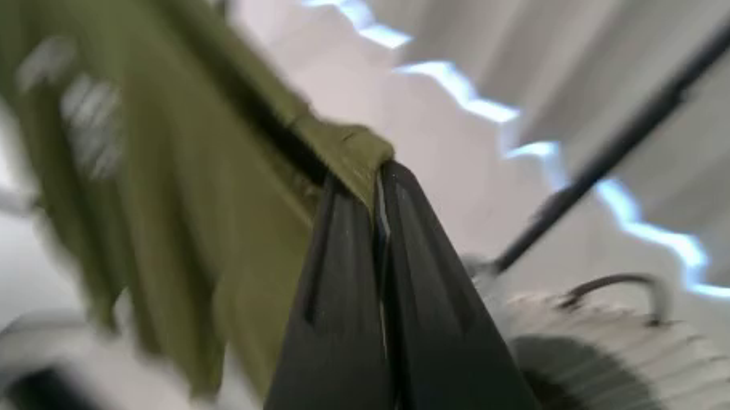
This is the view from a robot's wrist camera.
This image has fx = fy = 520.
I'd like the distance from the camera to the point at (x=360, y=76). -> 1565 millimeters
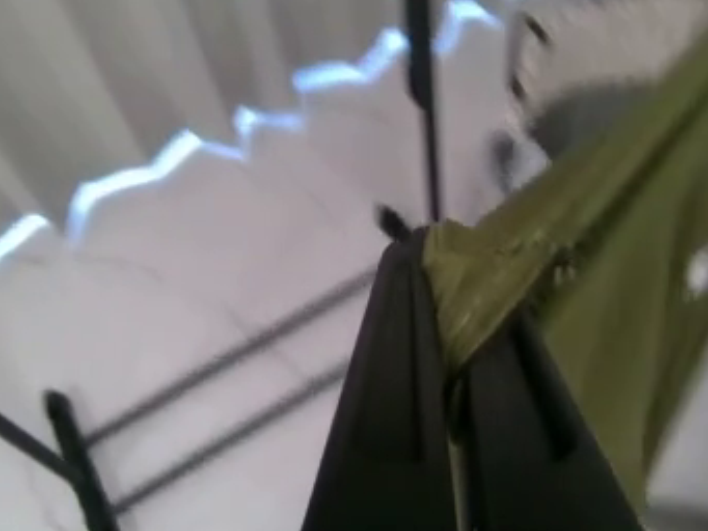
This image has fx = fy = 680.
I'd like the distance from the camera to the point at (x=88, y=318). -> 1358 millimeters
